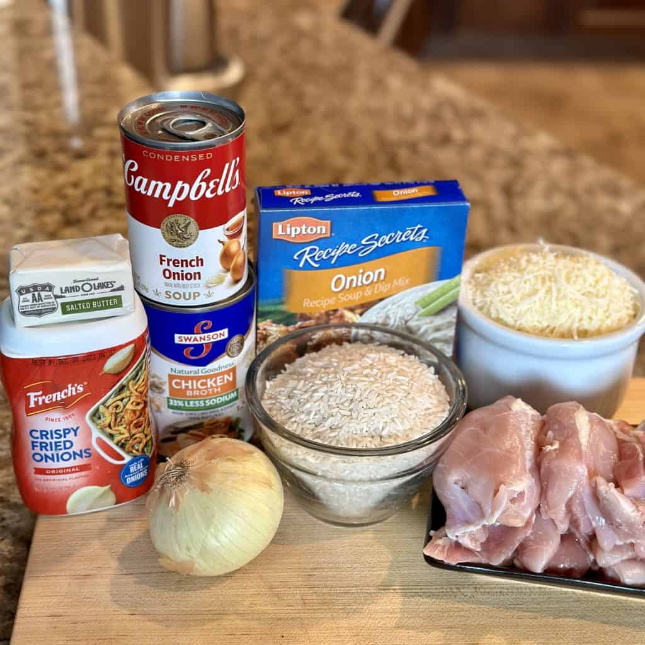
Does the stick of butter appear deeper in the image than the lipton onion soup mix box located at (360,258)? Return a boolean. False
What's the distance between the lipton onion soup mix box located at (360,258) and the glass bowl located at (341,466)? 12.3 cm.
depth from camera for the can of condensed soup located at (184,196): 66.2 cm.
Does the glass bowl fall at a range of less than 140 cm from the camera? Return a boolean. True
